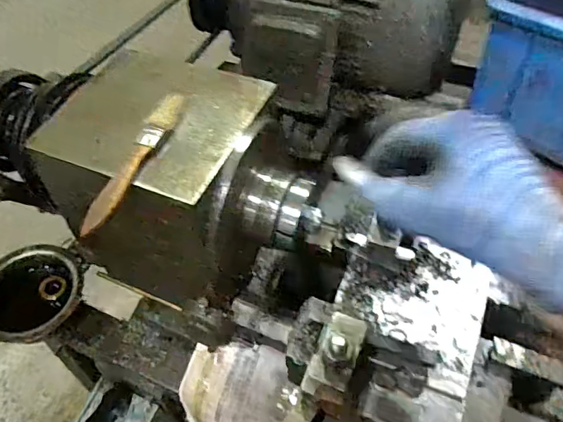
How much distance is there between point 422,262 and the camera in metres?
0.45

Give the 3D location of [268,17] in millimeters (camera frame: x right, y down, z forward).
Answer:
(-17, -239, 613)

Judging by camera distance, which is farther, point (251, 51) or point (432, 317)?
point (251, 51)

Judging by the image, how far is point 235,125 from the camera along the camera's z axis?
0.43m

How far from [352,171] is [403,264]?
0.19 m

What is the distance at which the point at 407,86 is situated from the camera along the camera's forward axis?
64.9 centimetres

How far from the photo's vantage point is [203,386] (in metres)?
0.58

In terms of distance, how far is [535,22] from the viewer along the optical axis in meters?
0.48

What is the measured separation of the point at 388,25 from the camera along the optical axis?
624 mm

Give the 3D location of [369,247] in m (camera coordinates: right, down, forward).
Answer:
(0.076, 0.032, 0.449)

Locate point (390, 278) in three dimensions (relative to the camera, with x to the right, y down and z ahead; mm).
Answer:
(92, 57, 441)

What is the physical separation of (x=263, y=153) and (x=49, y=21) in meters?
0.63

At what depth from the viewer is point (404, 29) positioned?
623 millimetres

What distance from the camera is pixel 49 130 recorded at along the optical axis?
1.418ft

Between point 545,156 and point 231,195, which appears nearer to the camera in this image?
point 231,195

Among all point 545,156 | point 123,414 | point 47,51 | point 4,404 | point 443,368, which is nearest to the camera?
point 443,368

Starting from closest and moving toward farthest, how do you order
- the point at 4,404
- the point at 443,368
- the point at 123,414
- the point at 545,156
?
the point at 443,368
the point at 545,156
the point at 123,414
the point at 4,404

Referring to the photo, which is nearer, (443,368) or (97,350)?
(443,368)

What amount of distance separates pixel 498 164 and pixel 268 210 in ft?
0.68

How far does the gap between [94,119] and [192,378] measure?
31.6 centimetres

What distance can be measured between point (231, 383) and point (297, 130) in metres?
0.34

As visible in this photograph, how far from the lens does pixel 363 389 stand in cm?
38.4

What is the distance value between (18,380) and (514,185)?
1.44 metres
